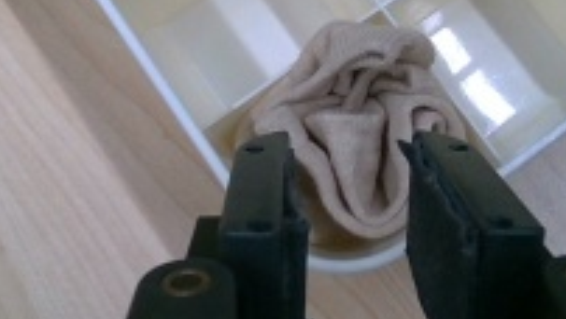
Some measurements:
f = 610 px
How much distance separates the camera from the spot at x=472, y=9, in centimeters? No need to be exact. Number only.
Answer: 23
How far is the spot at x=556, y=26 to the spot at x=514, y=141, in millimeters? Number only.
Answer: 46
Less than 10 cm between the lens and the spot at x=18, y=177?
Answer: No.
